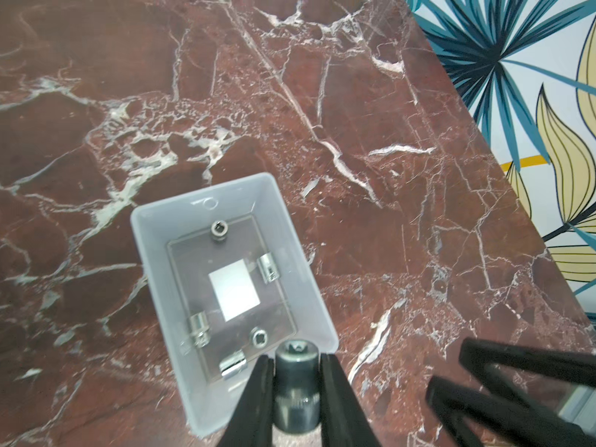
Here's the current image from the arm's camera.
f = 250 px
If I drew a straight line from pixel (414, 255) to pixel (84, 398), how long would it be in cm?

35.5 centimeters.

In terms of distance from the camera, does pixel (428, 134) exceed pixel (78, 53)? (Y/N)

Y.

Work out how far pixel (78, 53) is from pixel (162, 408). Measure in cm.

34.1 centimeters.

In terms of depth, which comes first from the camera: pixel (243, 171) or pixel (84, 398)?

Pixel (84, 398).

